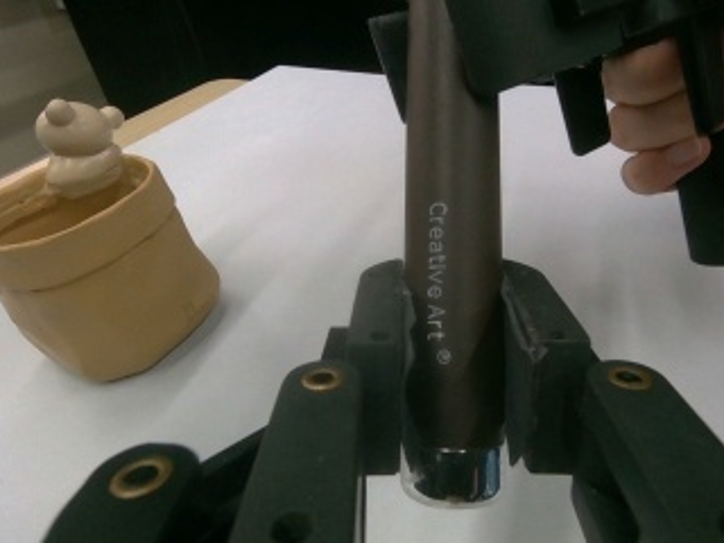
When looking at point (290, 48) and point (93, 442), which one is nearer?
point (93, 442)

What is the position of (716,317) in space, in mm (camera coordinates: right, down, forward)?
(170, 22, 222)

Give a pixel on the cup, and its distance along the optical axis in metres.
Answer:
[91,281], 0.192 metres

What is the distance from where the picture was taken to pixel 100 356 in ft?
0.692

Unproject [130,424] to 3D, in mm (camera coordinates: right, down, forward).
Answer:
(-93, 62, 205)

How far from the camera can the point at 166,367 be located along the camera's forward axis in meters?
0.229

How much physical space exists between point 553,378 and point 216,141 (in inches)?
16.14

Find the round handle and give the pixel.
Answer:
(451,227)

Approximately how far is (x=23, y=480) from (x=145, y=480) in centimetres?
17.1

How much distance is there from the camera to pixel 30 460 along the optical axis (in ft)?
0.646

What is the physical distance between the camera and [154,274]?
212 millimetres

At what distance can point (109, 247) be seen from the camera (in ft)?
0.627

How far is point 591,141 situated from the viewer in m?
0.162

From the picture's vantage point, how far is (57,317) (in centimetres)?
19.6

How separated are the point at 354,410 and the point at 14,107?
1594 mm

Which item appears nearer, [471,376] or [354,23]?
[471,376]

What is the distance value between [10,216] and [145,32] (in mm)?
1106

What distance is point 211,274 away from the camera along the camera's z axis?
0.807 ft

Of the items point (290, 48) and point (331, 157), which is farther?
point (290, 48)
